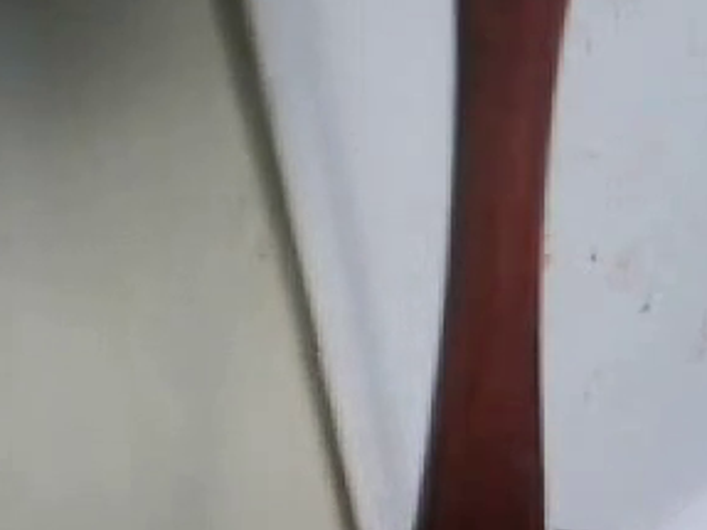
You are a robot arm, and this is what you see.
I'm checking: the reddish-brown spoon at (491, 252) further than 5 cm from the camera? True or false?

true

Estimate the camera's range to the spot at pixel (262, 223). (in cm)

21.9

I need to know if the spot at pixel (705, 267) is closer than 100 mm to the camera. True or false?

false

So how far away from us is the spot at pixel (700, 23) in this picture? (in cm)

27.5

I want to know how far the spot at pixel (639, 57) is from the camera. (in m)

0.265

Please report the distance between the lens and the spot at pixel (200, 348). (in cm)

22.0

